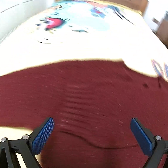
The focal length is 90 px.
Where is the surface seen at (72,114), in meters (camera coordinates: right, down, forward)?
(-0.025, 0.062, 0.175)

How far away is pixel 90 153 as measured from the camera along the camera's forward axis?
137 mm

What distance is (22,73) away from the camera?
213 millimetres

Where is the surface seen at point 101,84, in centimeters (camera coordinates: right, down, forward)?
(4.1, 0.0, 21.2)

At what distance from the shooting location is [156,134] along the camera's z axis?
15.4 centimetres

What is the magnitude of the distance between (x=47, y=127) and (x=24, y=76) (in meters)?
0.18

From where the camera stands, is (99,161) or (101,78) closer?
(99,161)

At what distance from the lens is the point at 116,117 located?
0.571ft

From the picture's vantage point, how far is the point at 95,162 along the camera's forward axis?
0.13 metres

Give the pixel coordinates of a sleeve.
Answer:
[7,98]

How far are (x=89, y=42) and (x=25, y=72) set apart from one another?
0.841 ft

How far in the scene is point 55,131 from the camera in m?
0.16

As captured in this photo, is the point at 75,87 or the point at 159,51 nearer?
the point at 75,87

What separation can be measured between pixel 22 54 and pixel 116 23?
0.67 metres

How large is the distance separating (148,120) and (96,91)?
156 mm

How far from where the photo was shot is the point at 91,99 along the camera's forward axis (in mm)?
192

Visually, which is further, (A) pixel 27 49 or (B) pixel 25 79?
(A) pixel 27 49

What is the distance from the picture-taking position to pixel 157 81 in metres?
0.25
